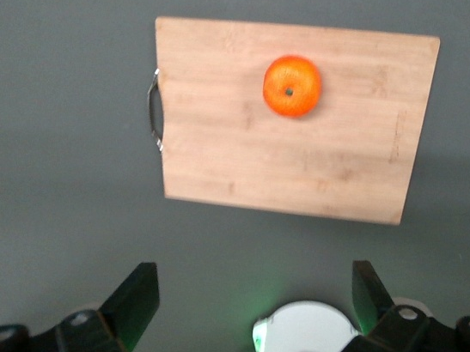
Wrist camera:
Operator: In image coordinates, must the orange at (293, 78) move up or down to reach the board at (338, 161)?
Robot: Down
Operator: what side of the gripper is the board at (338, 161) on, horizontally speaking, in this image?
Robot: Right
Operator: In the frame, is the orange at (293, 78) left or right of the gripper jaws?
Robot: Right
